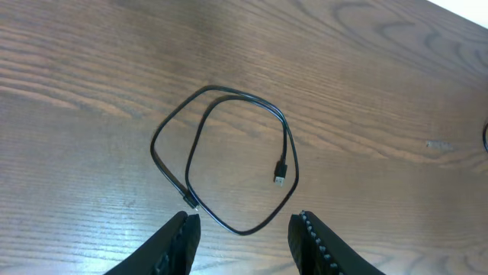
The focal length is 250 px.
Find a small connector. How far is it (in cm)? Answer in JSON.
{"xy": [280, 170], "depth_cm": 38.2}
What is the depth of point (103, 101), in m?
0.309
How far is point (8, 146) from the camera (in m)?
0.276
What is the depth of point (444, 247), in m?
0.508
